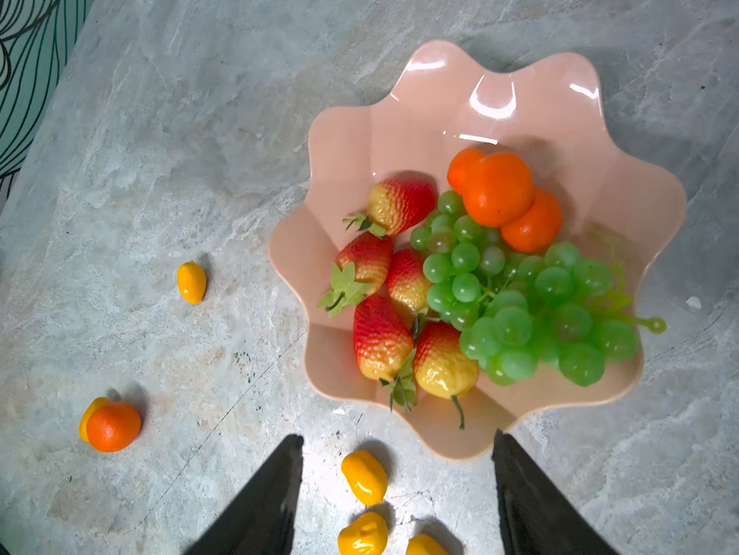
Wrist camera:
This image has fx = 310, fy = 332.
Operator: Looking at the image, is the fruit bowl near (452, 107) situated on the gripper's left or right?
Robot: Right for the fruit bowl near (452, 107).
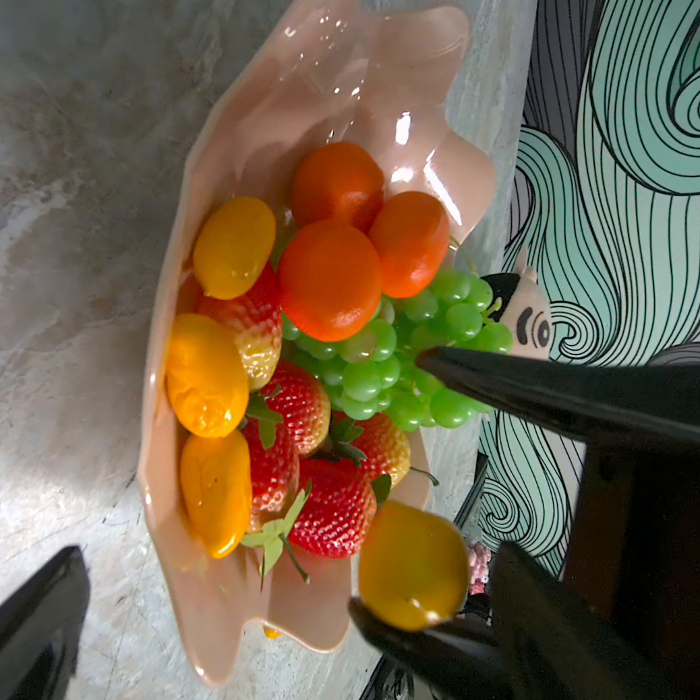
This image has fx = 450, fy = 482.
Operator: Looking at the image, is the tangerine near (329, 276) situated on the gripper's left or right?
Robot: Right for the tangerine near (329, 276).
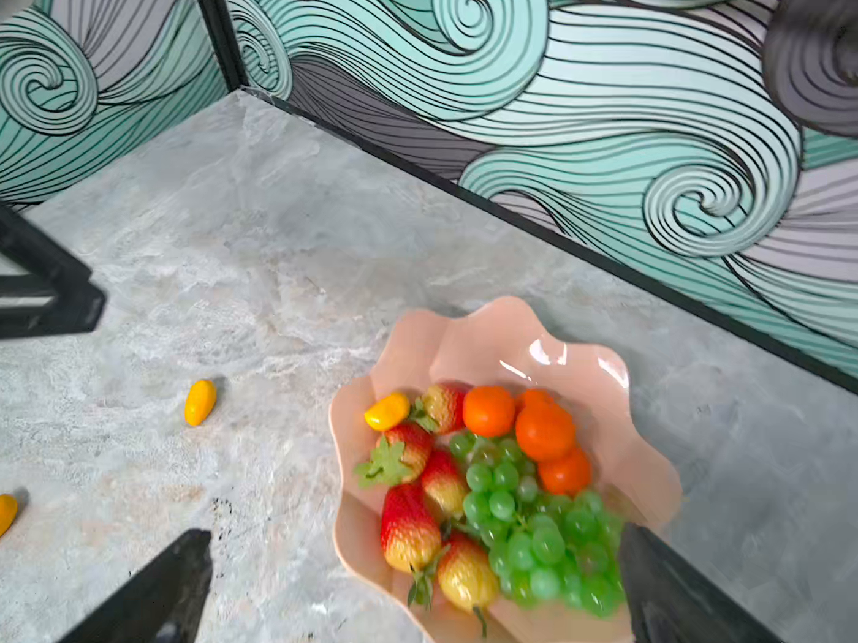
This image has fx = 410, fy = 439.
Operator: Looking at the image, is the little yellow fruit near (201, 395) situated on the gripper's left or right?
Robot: Left for the little yellow fruit near (201, 395).
